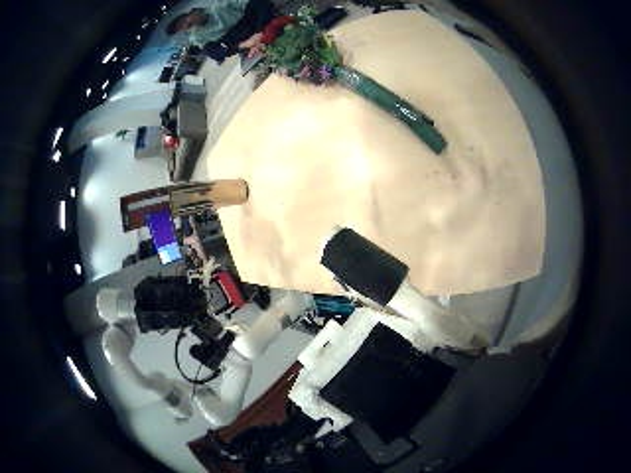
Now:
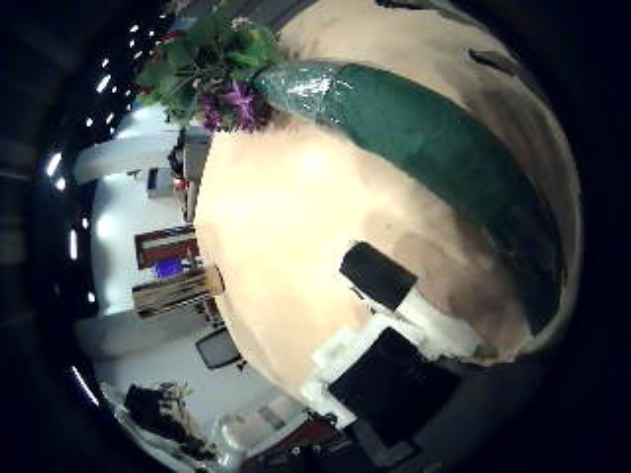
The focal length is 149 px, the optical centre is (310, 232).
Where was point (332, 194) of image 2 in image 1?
[351, 112]
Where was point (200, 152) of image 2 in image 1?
[192, 110]
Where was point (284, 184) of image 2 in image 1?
[329, 108]
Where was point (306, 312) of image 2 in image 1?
[333, 166]
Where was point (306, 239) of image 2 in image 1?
[338, 129]
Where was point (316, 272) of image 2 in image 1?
[341, 142]
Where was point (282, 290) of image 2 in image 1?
[318, 160]
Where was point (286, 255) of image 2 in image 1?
[325, 138]
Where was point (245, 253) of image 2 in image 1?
[289, 149]
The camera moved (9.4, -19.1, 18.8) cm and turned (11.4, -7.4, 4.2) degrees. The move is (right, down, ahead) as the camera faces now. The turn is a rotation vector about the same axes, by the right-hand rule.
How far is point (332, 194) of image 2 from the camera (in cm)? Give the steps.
Match in image 1: (351, 112)
Lens distortion: too large to triangulate
Estimated depth ≈ 12.0 cm
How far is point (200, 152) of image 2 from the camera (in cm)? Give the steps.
Match in image 1: (192, 110)
Lens distortion: too large to triangulate
Estimated depth ≈ 230.4 cm
